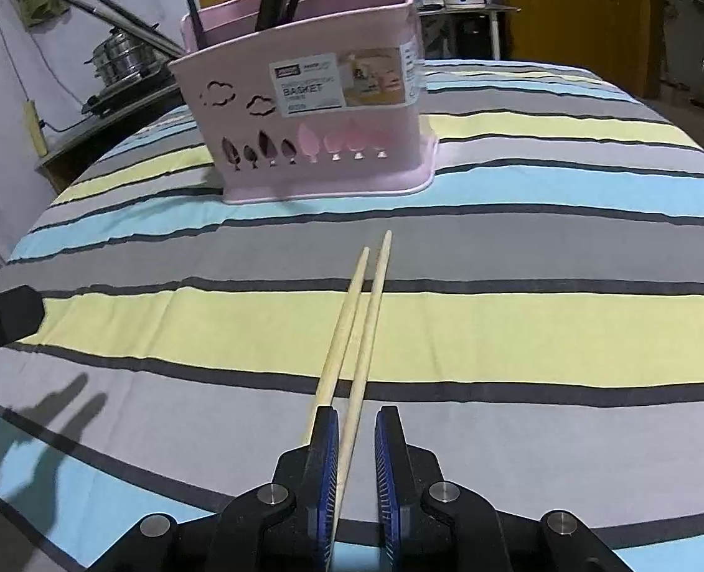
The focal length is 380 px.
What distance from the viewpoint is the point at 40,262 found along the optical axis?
0.28 m

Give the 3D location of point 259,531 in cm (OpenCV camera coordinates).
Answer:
(-1.8, 4.7, 6.1)

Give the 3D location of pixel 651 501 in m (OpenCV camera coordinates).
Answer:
(0.096, 0.065, 0.078)

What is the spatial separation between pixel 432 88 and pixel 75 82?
5.581 ft

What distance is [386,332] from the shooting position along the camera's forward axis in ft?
0.49

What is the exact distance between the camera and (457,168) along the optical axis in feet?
0.74

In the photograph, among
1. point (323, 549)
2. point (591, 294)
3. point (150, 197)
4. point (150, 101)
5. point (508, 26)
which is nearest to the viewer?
point (323, 549)

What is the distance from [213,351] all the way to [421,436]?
9.7cm

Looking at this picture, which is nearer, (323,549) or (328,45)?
(323,549)

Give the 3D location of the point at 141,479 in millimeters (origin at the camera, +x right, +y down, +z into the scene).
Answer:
(-84, 74, 120)

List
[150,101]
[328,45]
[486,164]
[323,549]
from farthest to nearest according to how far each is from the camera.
[150,101] > [486,164] > [328,45] > [323,549]

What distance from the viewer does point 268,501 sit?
0.07m

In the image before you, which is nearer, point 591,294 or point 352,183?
point 591,294

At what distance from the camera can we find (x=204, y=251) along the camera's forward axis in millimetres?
214

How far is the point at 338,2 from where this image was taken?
0.592 feet

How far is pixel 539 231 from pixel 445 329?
7.6cm

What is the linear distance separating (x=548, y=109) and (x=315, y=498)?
0.34m

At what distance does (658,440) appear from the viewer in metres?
0.09

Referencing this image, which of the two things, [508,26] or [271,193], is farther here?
[508,26]

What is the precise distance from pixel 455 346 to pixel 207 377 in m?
0.10

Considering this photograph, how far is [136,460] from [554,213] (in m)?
0.23

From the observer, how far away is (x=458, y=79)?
1.206ft

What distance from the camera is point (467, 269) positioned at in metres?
0.16
